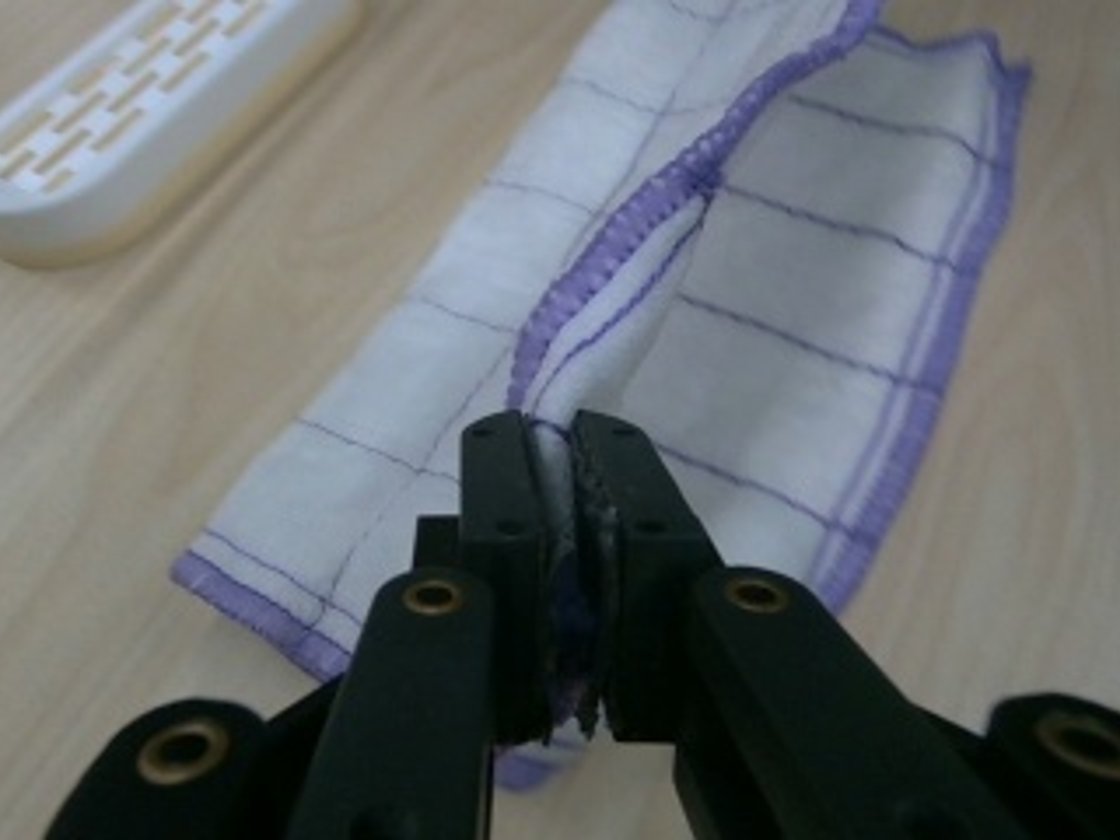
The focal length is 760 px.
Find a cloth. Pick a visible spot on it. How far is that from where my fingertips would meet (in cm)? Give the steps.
Where the fingertips would meet: at (551, 470), depth ≈ 11.4 cm
Cloth: at (694, 337), depth ≈ 20.3 cm
Ahead = object depth - fingertip depth = 20.3 - 11.4 = 8.9 cm
Right of the fingertips ≈ 4.6 cm
Down from the fingertips ≈ -3.0 cm
Distance = √(ahead² + right² + down²) = √(8.9² + 4.6² + (-3.0)²) = 10.5 cm
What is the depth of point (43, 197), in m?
0.21
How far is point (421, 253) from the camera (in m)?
0.22
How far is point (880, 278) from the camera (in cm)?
20.8
